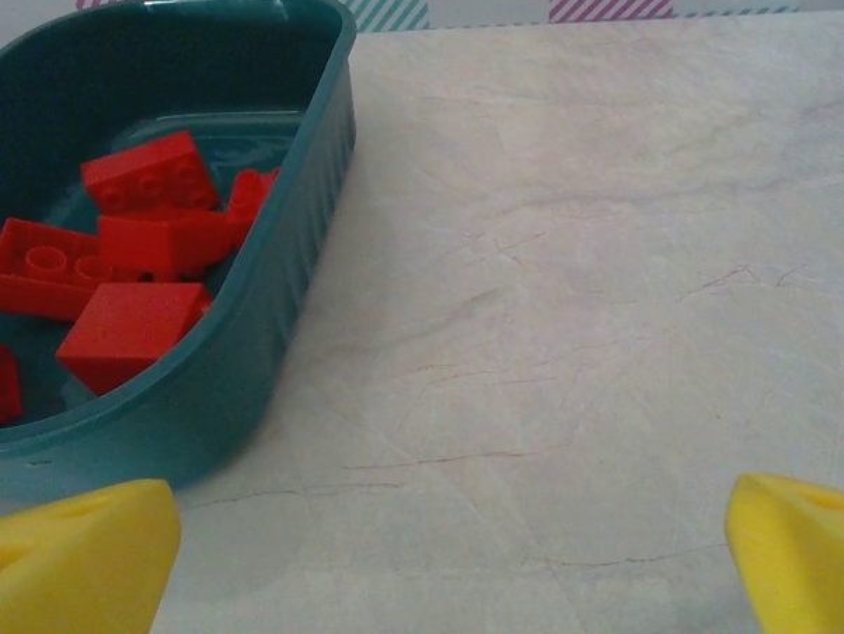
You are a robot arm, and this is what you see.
Question: Right or left: which way to slide the gripper toward the teal tub at [247, 72]?
Options: right | left
Answer: left

Question: Based on the wrist camera, what up or down move of the end effector aligns it with the teal tub at [247, 72]?
Options: 5 centimetres down | 5 centimetres up
Answer: 5 centimetres up

